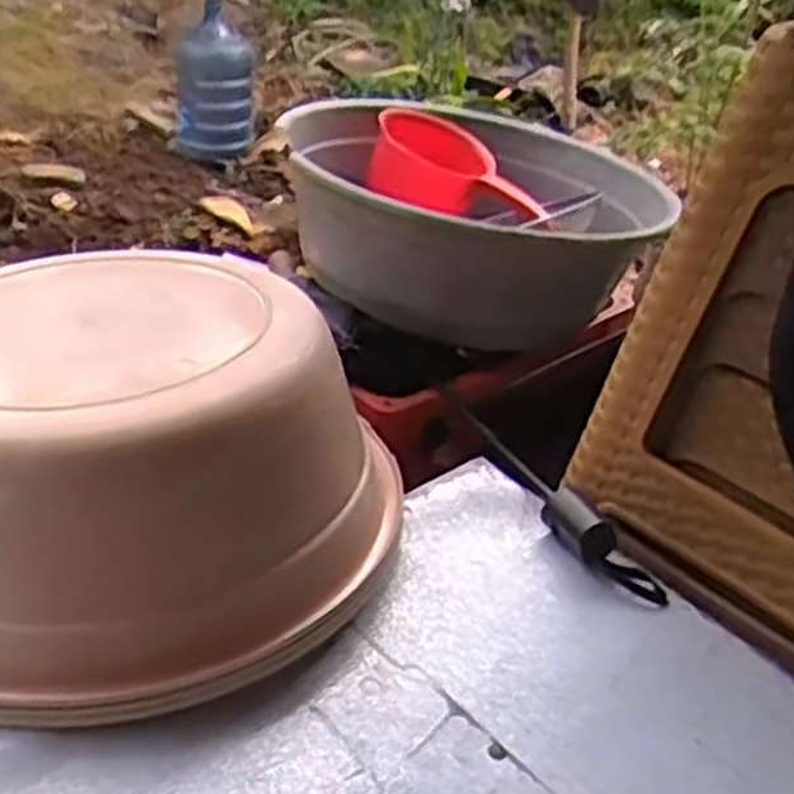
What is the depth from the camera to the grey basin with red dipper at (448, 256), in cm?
107.4
